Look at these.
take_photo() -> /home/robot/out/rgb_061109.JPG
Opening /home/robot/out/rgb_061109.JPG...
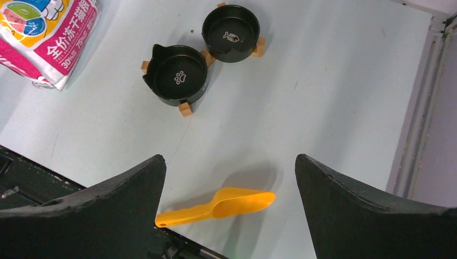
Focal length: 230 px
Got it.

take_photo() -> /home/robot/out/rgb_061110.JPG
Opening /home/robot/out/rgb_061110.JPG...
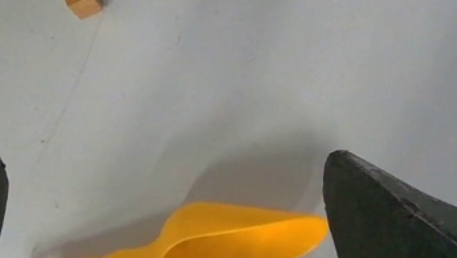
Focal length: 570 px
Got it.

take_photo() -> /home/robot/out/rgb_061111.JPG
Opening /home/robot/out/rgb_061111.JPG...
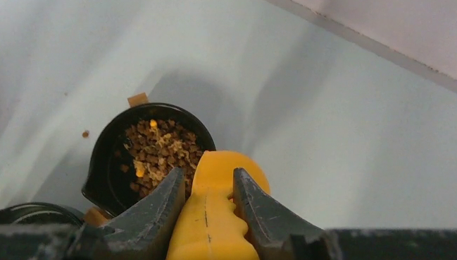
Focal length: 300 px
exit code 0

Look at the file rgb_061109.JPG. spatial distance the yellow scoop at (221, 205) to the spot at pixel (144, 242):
0.326 m
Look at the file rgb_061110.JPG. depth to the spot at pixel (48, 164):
0.450 m
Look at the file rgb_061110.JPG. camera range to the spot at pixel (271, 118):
0.449 m
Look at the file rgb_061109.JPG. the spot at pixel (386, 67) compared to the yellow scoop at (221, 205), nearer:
The yellow scoop at (221, 205)
